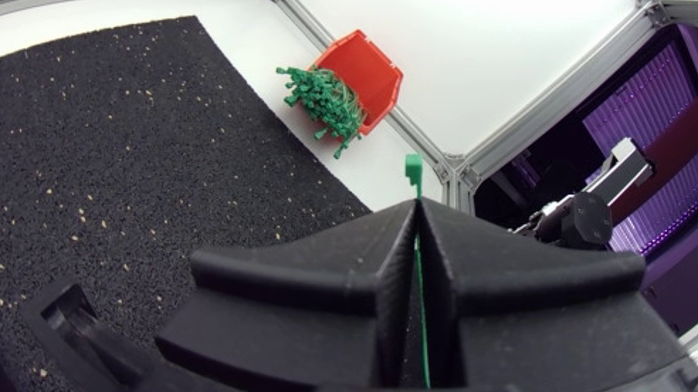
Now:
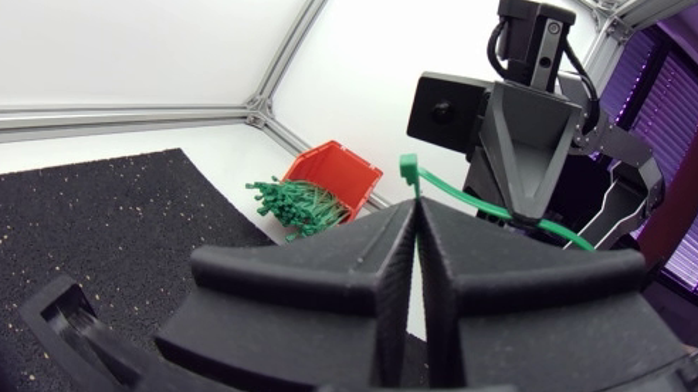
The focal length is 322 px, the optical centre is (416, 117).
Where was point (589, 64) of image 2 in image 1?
[621, 33]
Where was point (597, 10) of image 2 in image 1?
out of view
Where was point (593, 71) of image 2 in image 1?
[622, 41]
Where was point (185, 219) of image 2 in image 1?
[202, 105]
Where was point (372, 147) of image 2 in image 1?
[391, 43]
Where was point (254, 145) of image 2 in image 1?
[268, 18]
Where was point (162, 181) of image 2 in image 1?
[175, 55]
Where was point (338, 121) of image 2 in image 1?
[361, 9]
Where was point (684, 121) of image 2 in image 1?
[663, 108]
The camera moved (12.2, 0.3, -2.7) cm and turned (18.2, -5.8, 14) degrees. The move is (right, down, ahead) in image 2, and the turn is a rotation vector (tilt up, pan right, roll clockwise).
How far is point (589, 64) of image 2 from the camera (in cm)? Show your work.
In image 1: (621, 33)
Lens distortion: too large to triangulate
Depth ≈ 71.3 cm
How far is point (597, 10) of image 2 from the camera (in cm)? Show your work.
In image 1: out of view, so can't triangulate
Depth ≈ 70.3 cm
